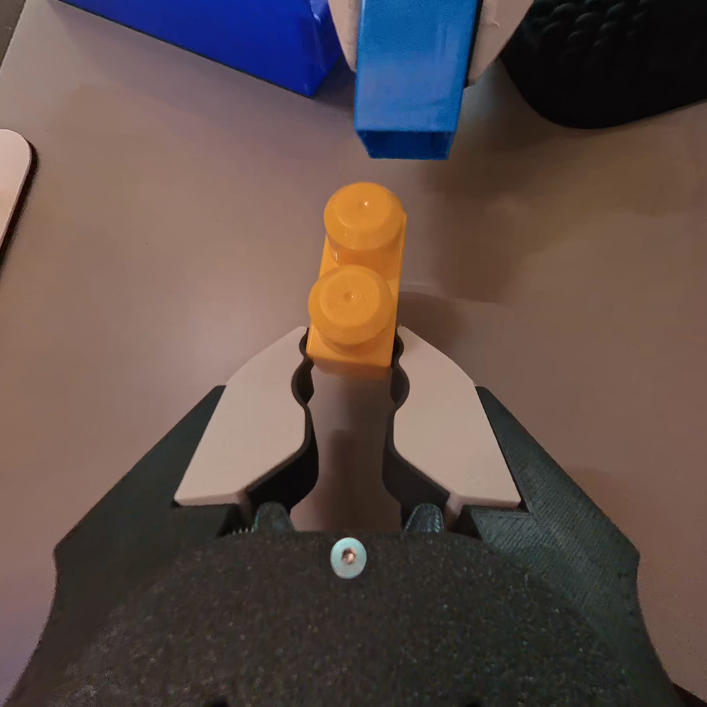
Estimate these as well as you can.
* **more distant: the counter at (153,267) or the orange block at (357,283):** counter
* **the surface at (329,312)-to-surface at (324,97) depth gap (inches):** 4.9
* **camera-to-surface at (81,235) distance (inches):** 7.9
